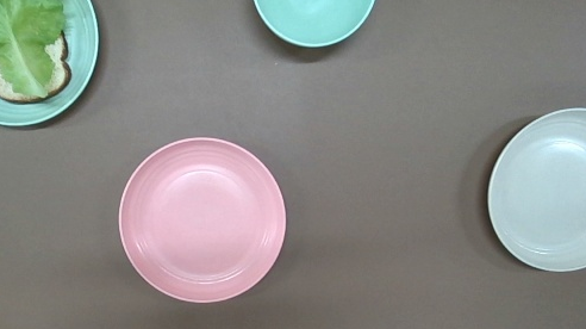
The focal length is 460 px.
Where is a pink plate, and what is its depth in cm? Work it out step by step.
Location: (200, 204)
Opposite edges: (119, 220), (285, 220)
Size in pixels = 285 - 119 = 166 px
Real size ≈ 19.7 cm
Depth = focal length * real size / size in pixels = 460 * 19.7 / 166 = 54.6 cm
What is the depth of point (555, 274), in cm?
58.4
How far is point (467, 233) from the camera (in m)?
0.576
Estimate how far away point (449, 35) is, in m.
0.541
